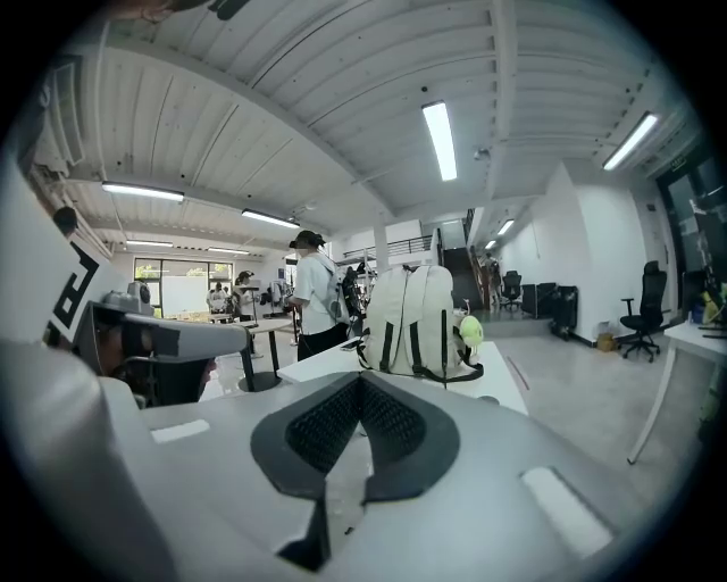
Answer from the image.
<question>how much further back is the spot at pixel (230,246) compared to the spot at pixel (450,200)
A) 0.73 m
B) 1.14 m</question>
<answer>B) 1.14 m</answer>
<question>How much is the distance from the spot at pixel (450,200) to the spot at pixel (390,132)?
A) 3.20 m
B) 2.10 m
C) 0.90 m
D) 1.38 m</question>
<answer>B) 2.10 m</answer>
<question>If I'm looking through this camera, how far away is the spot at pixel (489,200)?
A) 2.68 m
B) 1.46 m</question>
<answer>A) 2.68 m</answer>
